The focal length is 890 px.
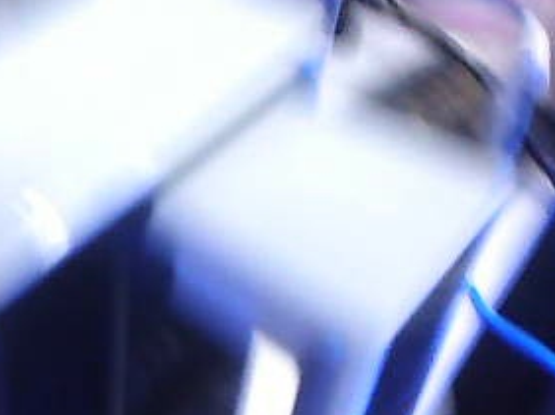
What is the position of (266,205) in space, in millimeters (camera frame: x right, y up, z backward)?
(-1, 0, -111)

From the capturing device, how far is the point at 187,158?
0.113 m

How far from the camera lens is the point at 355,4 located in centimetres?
54.2

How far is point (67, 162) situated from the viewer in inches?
4.06

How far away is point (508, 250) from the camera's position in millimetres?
497

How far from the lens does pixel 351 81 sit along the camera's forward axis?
0.518 metres

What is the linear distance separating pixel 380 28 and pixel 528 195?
5.26 inches

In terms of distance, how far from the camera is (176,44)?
12.4cm

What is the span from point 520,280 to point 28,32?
45.8cm

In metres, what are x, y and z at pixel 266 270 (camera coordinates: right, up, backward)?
(-0.001, -0.007, -0.104)

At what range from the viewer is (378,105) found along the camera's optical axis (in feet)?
1.662

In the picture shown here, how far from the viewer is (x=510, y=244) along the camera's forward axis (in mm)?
500

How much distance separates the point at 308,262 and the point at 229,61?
33 millimetres

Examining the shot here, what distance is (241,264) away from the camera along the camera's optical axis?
4.09 inches

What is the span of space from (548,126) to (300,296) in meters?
0.483

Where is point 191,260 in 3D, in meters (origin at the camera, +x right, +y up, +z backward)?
(-0.010, -0.006, -0.105)

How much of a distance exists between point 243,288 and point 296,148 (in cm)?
2.6
